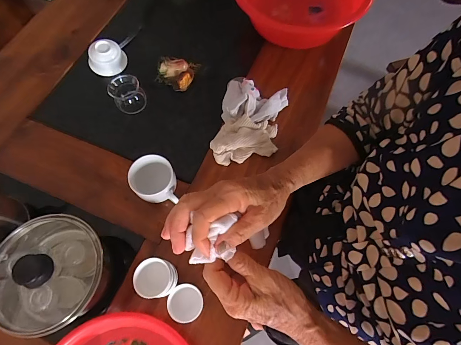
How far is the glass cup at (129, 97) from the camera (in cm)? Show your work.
Edges: (117, 76), (137, 113)
True size ~ 9.0 cm
Size in pixels = sqrt((137 - 117)**2 + (113 - 76)**2) = 42 px
Focal length ~ 280 px
Depth = focal length * true size / size in pixels = 280 * 9.0 / 42 = 60.0 cm
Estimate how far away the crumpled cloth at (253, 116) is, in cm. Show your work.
Edges: (247, 78), (225, 166)
True size ~ 18.3 cm
Size in pixels = sqrt((247 - 225)**2 + (166 - 78)**2) = 91 px
Depth = focal length * true size / size in pixels = 280 * 18.3 / 91 = 56.3 cm
